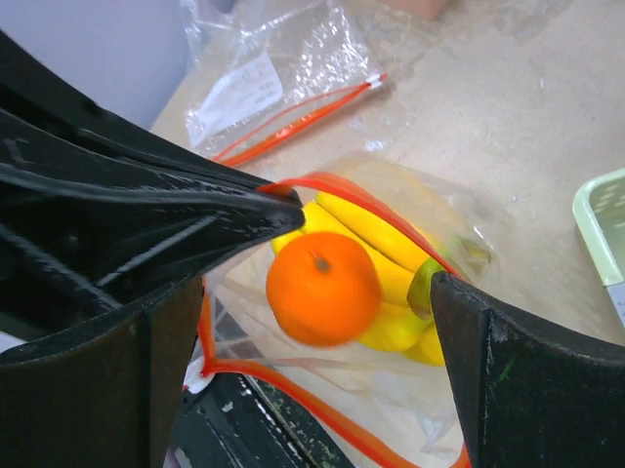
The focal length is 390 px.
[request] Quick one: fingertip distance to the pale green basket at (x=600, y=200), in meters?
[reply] around 0.223 m
